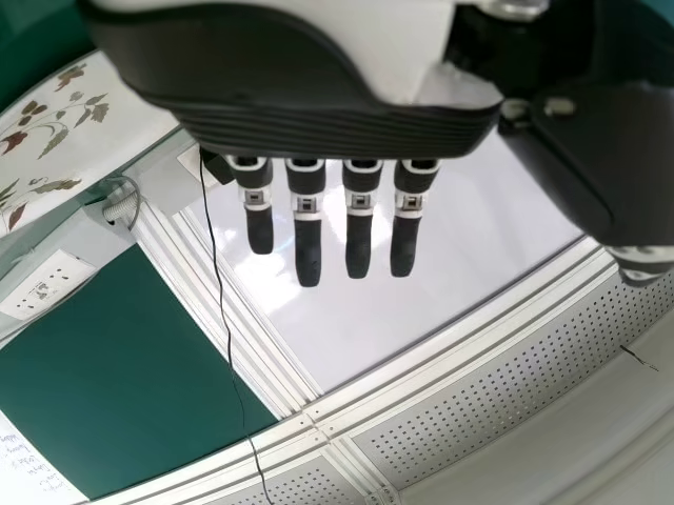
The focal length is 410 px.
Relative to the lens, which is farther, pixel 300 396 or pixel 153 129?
pixel 300 396

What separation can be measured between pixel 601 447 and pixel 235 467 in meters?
0.765

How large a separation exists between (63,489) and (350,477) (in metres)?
0.703

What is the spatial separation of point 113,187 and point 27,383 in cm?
48.5

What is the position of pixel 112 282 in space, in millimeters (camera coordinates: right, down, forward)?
(-393, 70, 628)

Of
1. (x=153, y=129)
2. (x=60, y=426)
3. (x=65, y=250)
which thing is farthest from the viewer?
(x=60, y=426)

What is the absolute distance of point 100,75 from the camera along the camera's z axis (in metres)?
0.193

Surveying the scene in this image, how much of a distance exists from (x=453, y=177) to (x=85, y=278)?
0.623 meters

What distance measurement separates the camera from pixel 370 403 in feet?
2.454

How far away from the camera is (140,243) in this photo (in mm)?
618

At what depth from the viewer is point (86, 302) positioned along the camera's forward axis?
63.1 cm

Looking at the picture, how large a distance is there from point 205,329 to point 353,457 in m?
0.405

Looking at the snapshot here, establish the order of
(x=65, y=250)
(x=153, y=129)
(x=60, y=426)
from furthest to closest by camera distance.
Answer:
(x=60, y=426) → (x=65, y=250) → (x=153, y=129)

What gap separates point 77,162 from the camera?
303 millimetres

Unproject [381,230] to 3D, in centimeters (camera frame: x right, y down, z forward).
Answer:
(5.9, -1.7, 68.3)

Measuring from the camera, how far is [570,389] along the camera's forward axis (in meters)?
0.840

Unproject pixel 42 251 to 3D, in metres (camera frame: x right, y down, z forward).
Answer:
(-0.441, 0.016, 0.504)

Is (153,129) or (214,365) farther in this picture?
(214,365)

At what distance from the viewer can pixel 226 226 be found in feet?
2.065

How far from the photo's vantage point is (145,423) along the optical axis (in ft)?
2.343

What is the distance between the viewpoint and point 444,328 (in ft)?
2.403

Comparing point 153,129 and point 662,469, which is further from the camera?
point 662,469

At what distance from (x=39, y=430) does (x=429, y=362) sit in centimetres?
84.6
